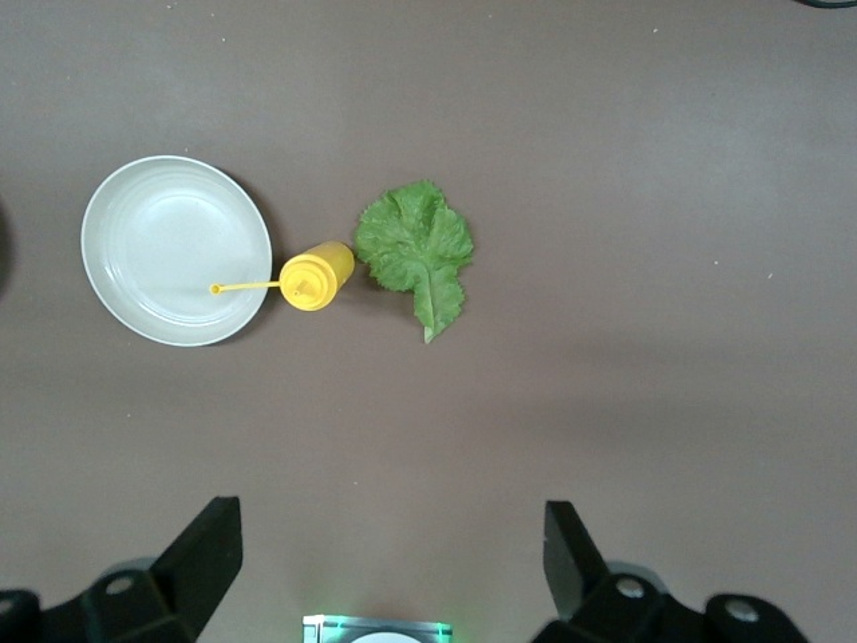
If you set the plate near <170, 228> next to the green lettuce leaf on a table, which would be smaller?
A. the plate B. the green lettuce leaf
B.
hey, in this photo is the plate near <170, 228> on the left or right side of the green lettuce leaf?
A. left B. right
A.
